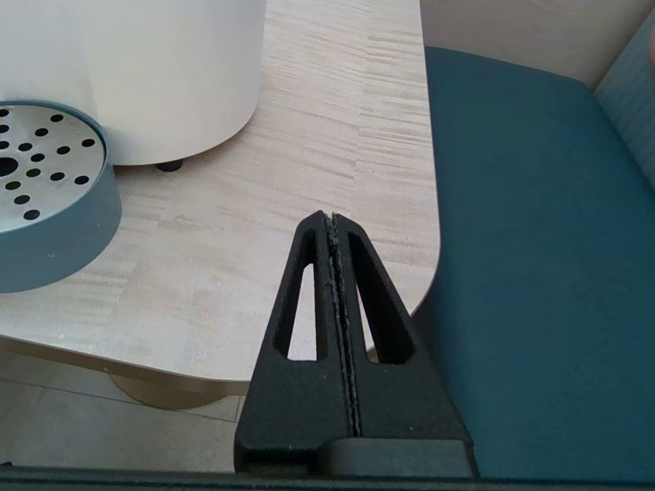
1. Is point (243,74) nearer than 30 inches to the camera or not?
yes
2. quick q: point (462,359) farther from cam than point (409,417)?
yes
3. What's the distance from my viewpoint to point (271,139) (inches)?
14.5 inches
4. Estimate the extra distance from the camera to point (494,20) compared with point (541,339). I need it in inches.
21.2 inches
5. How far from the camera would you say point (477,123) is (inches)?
39.2 inches
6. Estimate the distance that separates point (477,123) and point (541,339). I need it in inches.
20.7 inches
